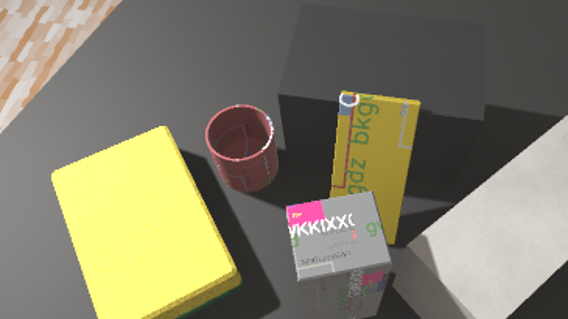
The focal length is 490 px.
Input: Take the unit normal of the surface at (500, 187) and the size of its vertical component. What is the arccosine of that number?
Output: 0°
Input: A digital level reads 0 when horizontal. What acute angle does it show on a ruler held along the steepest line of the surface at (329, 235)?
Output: 0°
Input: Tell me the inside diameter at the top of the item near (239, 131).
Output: 1.4 in
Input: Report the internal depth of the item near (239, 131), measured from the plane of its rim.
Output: 1.3 in
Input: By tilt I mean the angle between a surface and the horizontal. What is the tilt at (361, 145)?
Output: 58°
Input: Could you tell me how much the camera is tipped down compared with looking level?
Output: 58°
